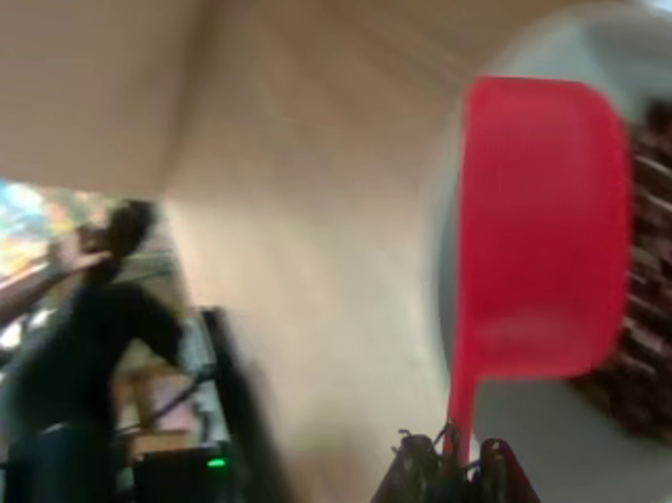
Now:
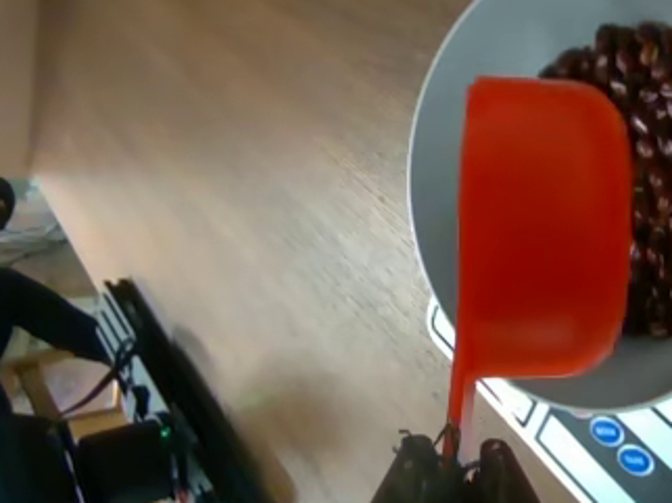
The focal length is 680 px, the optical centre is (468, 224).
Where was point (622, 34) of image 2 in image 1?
[671, 112]
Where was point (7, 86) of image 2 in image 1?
[153, 120]
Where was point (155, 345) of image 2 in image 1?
[229, 374]
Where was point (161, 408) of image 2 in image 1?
[223, 436]
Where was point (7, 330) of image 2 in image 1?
[125, 341]
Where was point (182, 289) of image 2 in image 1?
[262, 324]
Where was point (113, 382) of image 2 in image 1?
[186, 404]
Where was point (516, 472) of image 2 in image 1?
on the gripper
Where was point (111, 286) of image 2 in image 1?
[205, 312]
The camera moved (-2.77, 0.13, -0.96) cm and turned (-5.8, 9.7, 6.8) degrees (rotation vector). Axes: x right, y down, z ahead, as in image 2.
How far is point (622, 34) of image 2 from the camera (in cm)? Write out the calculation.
In image 1: (671, 112)
Lens distortion: small
Without the rotation = (671, 112) rotated by (5.8, -9.7, -6.8) degrees = (536, 28)
Parallax in x = 536 - 622 = -86 px
Pixels from centre = 536 - 468 = 68 px
Depth = (focal length × move right - pixels from centre × move ahead) / parallax = (680 × (-2.77) - 68 × (-0.96)) / (-86) = (-1883.6 - (-65.28)) / (-86) = -1818.32 / (-86) = 21.1 cm
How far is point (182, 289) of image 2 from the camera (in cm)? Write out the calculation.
In image 1: (262, 324)
Lens distortion: small
Without the rotation = (262, 324) rotated by (5.8, -9.7, -6.8) degrees = (142, 291)
Parallax in x = 142 - 182 = -40 px
Pixels from centre = 142 - 468 = -326 px
Depth = (focal length × move right - pixels from centre × move ahead) / parallax = (680 × (-2.77) - (-326) × (-0.96)) / (-40) = (-1883.6 - 312.96) / (-40) = -2196.56 / (-40) = 54.9 cm
